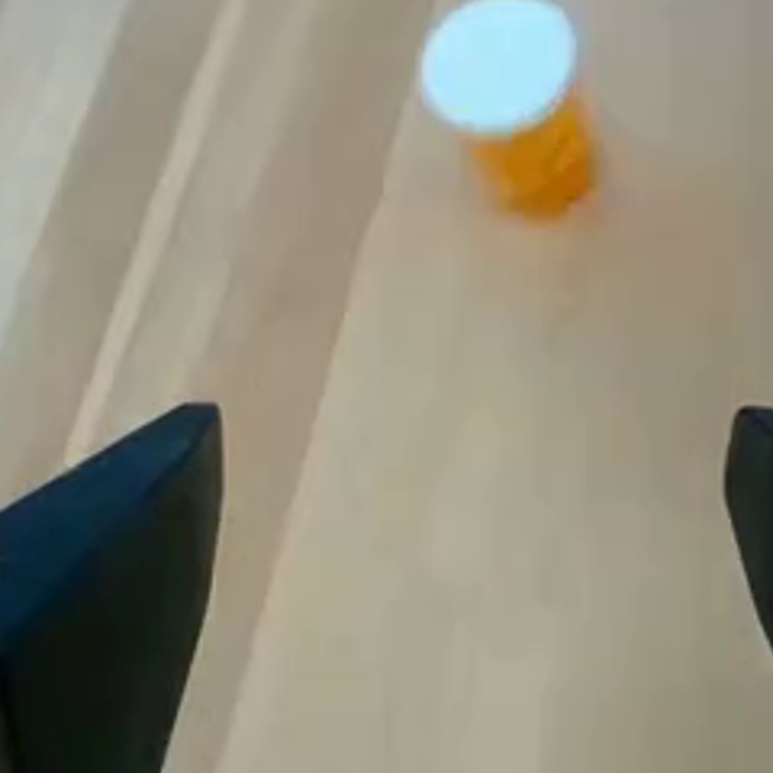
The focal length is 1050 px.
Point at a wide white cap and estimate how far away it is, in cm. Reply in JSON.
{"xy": [504, 46], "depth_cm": 30.4}
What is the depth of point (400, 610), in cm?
31.9
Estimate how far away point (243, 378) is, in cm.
36.8
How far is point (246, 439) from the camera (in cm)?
35.9
